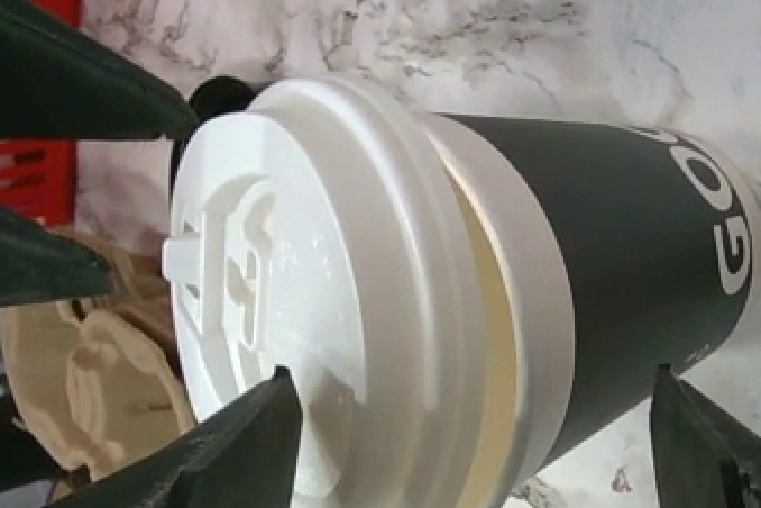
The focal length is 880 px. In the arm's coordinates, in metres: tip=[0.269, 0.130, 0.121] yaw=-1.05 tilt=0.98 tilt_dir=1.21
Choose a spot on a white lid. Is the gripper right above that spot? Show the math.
White lid: pixel (315, 250)
Going straight down, the gripper lands at: (473, 400)
Offset right in the picture ≈ -0.014 m
Offset up in the picture ≈ 0.026 m
Picture right, in the arm's axes = (cos(yaw), sin(yaw)) = (cos(-1.05), sin(-1.05)) = (0.498, -0.867)
Picture up, in the arm's axes = (-sin(yaw), cos(yaw)) = (0.867, 0.498)
Move = offset right · picture right + offset up · picture up = -0.014 · (0.498, -0.867) + 0.026 · (0.867, 0.498) = (0.016, 0.025) m
Target = tip + move = (0.269, 0.130) + (0.016, 0.025) = (0.285, 0.155) m
Distance to move = √(0.016² + 0.025²) = 0.030 m
Lined up (within 0.02 m)? 0.030 ≥ 0.02, so no
